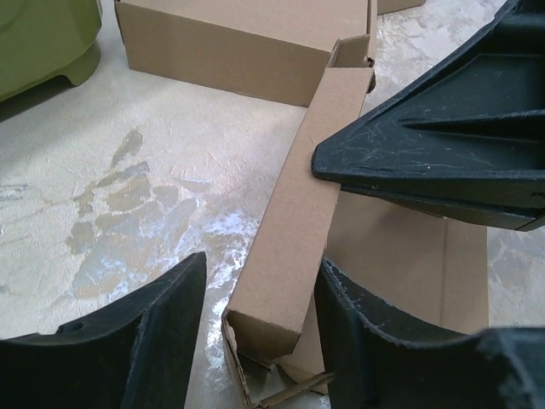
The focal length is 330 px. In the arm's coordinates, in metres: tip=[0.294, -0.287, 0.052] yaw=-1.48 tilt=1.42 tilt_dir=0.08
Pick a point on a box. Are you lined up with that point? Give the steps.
Box: pixel (260, 48)
Spot straight below the gripper: (259, 262)
Gap right in the image ≈ -0.005 m
Gap up in the image ≈ 0.157 m
Image right, in the arm's axes = (cos(yaw), sin(yaw)) = (cos(-1.48), sin(-1.48)) = (0.091, -0.996)
Image up, in the arm's axes = (-sin(yaw), cos(yaw)) = (0.996, 0.091)
Move = gap right · image right + gap up · image up = -0.005 · (0.091, -0.996) + 0.157 · (0.996, 0.091) = (0.156, 0.019) m
Goal = tip + move = (0.294, -0.287) + (0.156, 0.019) = (0.450, -0.268) m
Distance to move = √(0.156² + 0.019²) = 0.157 m
Lined up (within 0.02 m)? 0.157 ≥ 0.02, so no
